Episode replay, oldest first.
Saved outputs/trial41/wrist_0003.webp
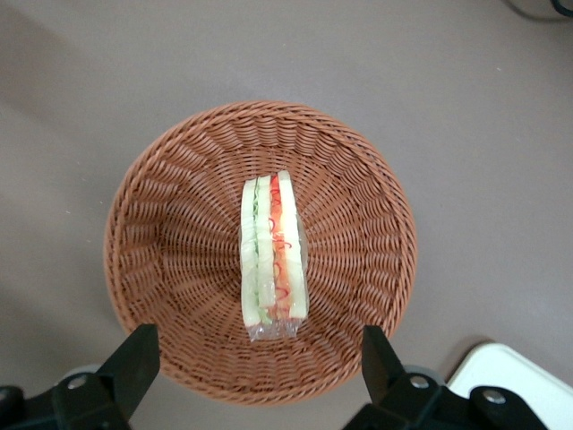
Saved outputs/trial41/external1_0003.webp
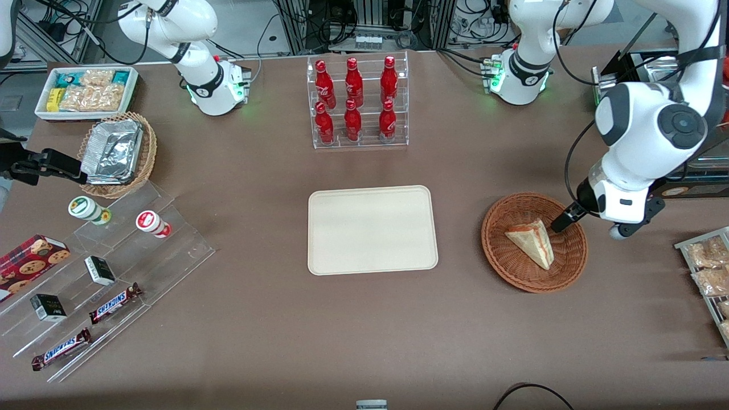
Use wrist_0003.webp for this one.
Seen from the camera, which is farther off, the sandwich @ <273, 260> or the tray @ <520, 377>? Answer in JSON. {"estimate": "tray"}
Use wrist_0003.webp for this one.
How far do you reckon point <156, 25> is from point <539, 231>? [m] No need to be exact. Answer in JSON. {"estimate_m": 0.47}
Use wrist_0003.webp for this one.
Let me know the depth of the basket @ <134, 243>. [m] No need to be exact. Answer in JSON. {"estimate_m": 0.33}
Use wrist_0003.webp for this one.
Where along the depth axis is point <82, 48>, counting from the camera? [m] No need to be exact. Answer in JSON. {"estimate_m": 0.35}
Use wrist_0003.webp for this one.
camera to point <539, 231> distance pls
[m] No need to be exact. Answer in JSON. {"estimate_m": 0.40}
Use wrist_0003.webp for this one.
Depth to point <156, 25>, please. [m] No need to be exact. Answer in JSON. {"estimate_m": 0.35}
